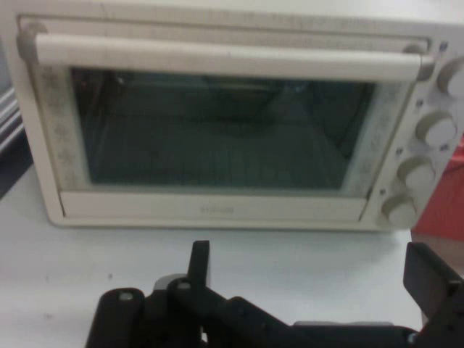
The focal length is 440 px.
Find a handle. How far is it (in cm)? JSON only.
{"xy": [225, 62], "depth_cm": 39.0}
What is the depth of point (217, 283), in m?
0.557
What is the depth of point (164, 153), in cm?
52.4
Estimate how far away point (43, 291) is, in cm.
53.0
